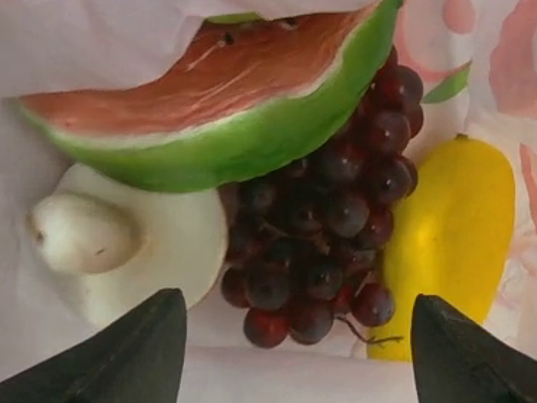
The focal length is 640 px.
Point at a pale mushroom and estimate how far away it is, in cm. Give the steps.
Pixel: (120, 243)
Endpoints: (31, 234), (219, 270)
Size in pixels = √((219 − 31)² + (270 − 234)²) = 191 px
Real size ≈ 7.4 cm
Depth = focal length × real size / size in pixels = 640 × 7.4 / 191 = 24.8 cm
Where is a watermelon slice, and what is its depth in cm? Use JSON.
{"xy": [228, 102], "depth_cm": 20.2}
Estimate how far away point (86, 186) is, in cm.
24.2
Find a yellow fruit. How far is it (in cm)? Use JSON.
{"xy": [447, 235], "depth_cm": 29.3}
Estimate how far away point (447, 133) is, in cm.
31.3
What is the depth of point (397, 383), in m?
0.299
